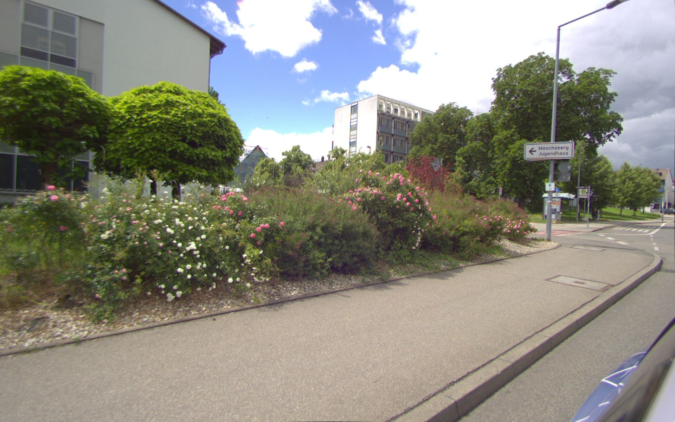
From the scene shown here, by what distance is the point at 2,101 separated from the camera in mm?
7429

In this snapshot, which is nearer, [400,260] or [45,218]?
[45,218]

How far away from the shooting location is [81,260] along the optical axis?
151 inches

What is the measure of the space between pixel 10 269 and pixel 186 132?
5406 mm

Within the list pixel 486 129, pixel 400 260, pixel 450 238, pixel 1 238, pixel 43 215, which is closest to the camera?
pixel 1 238

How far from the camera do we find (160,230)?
4.43 meters

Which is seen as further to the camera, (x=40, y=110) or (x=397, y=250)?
(x=40, y=110)

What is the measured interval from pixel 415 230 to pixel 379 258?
1.02 m

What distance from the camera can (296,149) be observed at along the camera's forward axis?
59.0 m

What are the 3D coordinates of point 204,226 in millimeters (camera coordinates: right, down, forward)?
(-1789, 262, 4848)

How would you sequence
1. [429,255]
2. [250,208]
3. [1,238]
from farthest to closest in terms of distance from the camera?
[429,255], [250,208], [1,238]

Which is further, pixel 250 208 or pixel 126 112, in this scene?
pixel 126 112

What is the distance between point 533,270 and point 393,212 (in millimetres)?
3247

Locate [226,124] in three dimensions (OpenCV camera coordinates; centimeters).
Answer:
(-288, -215, 947)

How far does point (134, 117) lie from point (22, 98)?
3044 millimetres

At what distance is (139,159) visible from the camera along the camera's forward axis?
27.8ft

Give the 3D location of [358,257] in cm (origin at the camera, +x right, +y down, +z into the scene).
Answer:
(45, 87, 626)

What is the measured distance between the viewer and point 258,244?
5.48 meters

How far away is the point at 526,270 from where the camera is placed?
24.5 ft

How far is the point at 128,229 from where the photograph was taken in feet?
13.8

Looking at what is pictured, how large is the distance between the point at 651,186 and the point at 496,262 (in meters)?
75.0

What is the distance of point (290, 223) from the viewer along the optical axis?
5529 mm

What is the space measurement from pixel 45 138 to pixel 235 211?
6.36m
